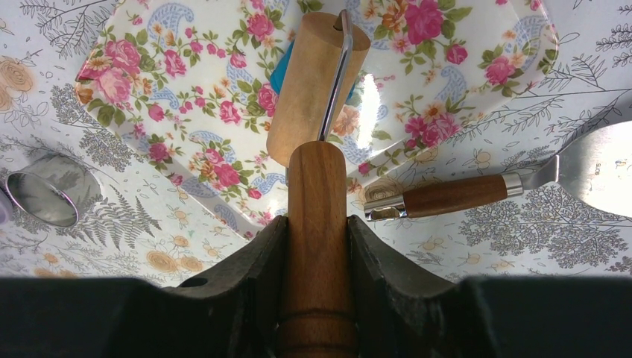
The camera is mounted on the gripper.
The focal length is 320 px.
1. After rotating the image 360 degrees, is the darker brown wooden handle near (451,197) on the right or left of the wooden roller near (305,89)?
right
2. Suppose the frame gets spun around a half turn. Would the darker brown wooden handle then be to the right or left of the wooden roller?
left
